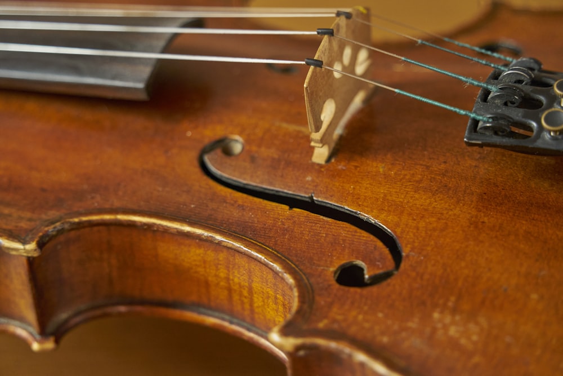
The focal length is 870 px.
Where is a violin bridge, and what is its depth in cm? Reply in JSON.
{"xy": [335, 85], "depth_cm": 22.3}
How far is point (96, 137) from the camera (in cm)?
24.6
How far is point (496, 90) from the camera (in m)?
0.207
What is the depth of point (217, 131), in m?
0.240
